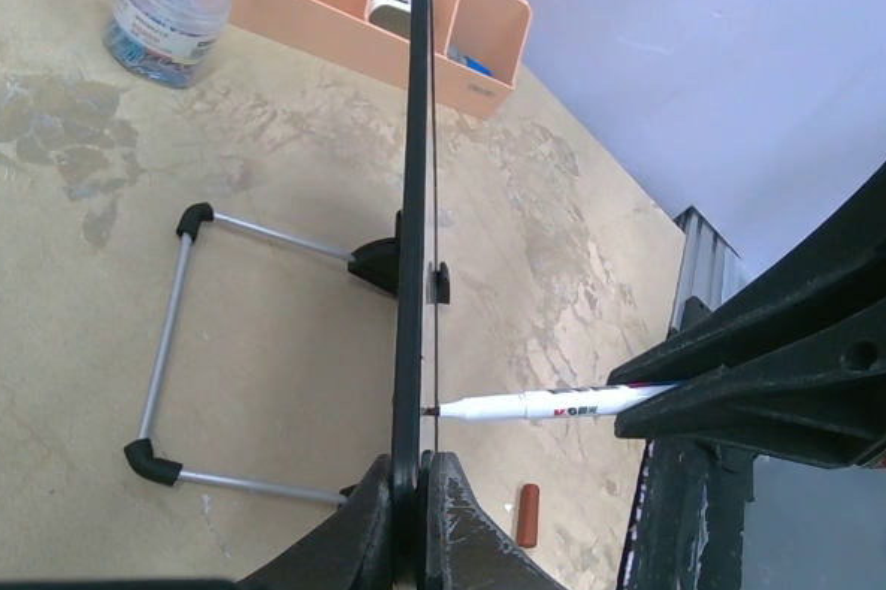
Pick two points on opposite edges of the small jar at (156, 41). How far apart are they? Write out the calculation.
True size ≈ 6.1 cm
Edge pixels: (105, 41), (214, 41)
Size in pixels = 214 - 105 = 109 px
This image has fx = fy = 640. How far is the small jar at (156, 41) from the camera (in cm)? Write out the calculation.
Depth = focal length × true size / size in pixels = 640 × 6.1 / 109 = 35.8 cm
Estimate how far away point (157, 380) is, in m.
0.299
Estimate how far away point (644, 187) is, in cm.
83.8
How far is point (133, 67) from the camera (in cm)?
37.5
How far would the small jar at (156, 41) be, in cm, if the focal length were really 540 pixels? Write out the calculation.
Depth = focal length × true size / size in pixels = 540 × 6.1 / 109 = 30.2 cm
